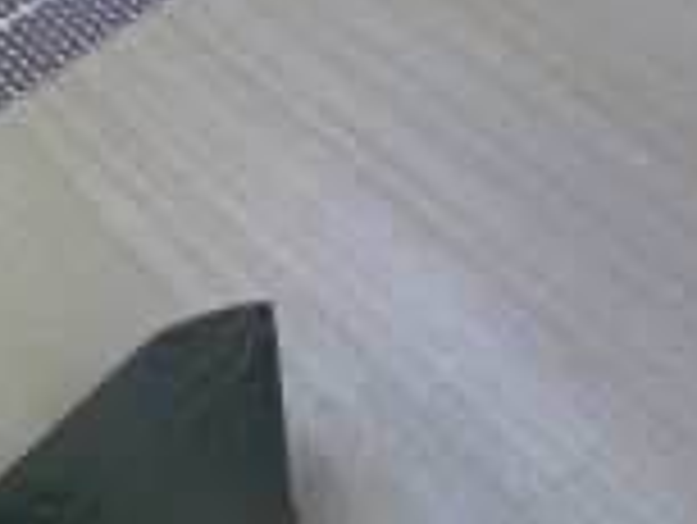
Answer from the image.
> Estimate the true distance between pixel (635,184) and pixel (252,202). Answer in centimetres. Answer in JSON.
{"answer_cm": 4.7}
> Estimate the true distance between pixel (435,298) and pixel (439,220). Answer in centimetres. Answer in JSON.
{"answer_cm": 1.1}
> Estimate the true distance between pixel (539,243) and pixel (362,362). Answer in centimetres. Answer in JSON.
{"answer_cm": 2.5}
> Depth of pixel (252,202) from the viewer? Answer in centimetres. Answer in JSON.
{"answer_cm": 12.8}
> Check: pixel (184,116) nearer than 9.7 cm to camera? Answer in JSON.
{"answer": false}
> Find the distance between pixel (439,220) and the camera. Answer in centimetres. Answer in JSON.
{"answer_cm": 12.1}
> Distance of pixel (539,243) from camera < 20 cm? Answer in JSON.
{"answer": true}
